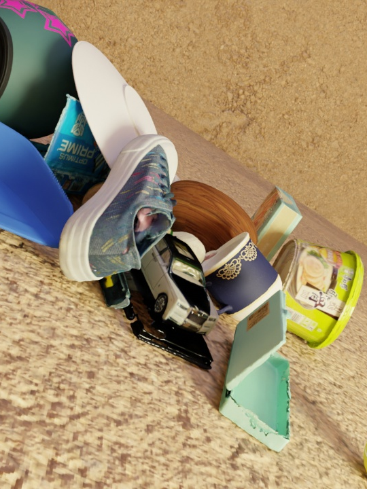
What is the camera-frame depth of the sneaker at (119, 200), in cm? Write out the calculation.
Opposite edges: (174, 146), (69, 279)
True size parallel to the image plane ≈ 17.2 cm
Size in pixels = √((174 − 69)² + (279 − 146)²) = 169 px
Focal length ≈ 620 px
Distance from the camera = focal length × true size ÷ size in pixels = 620 × 17.2 ÷ 169 = 63.1 cm
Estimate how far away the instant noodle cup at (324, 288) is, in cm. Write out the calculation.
Opposite edges: (318, 245), (318, 348)
True size parallel to the image plane ≈ 14.4 cm
Size in pixels = 348 − 245 = 103 px
Distance from the camera = focal length × true size ÷ size in pixels = 620 × 14.4 ÷ 103 = 86.7 cm
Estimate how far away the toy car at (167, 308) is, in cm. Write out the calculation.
Opposite edges: (165, 235), (210, 369)
True size parallel to the image plane ≈ 14.6 cm
Size in pixels = √((210 − 165)² + (369 − 235)²) = 141 px
Distance from the camera = focal length × true size ÷ size in pixels = 620 × 14.6 ÷ 141 = 64.2 cm
